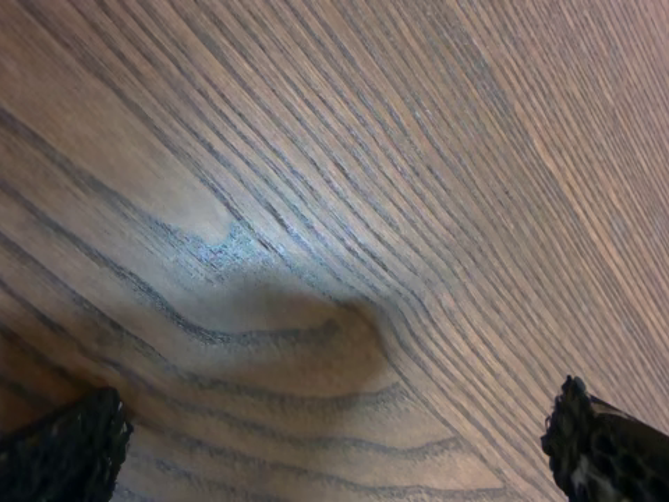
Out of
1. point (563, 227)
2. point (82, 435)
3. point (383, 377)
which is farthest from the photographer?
point (563, 227)

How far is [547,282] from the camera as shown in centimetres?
15.9

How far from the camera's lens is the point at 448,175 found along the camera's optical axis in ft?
0.448

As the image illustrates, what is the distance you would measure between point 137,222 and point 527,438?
14.7 cm

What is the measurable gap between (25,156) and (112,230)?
21 millimetres

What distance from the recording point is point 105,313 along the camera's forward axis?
99 mm

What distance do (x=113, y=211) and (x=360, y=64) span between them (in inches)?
2.84

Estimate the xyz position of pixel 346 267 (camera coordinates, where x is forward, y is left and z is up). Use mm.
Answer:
(123, -3, -4)

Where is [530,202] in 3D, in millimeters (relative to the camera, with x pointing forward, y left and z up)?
(152, -67, 16)

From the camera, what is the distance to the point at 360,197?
0.407ft

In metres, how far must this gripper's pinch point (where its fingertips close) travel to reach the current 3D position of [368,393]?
0.036

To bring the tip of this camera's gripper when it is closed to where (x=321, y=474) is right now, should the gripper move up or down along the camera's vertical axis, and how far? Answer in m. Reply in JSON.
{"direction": "down", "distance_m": 0.028}

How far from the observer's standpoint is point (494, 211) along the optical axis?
14.6cm

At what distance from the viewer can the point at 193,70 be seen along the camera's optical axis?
0.338 ft

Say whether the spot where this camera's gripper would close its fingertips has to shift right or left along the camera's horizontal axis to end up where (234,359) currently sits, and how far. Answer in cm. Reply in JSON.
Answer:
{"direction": "left", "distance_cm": 2.5}

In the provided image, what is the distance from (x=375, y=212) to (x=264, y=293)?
0.038 metres

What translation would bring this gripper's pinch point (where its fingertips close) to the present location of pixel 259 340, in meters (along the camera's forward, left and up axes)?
(0.019, 0.020, 0.011)

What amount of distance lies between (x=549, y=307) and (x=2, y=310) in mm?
160

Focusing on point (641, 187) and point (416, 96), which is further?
point (641, 187)

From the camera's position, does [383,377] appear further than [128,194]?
Yes

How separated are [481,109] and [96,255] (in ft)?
0.378

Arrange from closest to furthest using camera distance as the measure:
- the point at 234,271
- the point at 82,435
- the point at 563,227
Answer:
the point at 82,435 < the point at 234,271 < the point at 563,227

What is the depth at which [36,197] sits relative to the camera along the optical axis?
3.61 inches

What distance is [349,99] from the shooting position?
0.120 meters

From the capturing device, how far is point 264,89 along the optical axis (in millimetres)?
110

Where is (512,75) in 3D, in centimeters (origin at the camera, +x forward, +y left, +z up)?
(14.5, -5.8, 5.7)

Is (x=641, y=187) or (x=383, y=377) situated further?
(x=641, y=187)
